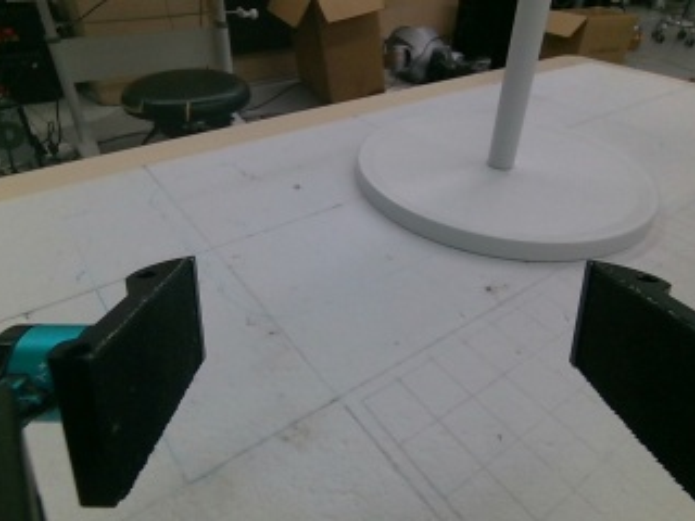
From the camera's viewpoint, the farther of pixel x=166, y=229 and pixel x=137, y=415 is pixel x=166, y=229.
Looking through the camera, pixel x=376, y=278 is about 254 millimeters away.
The straight-line distance between pixel x=137, y=415 and pixel x=266, y=155 is 321 millimeters.
Measured from the camera, pixel x=255, y=459 is 170 millimeters away.
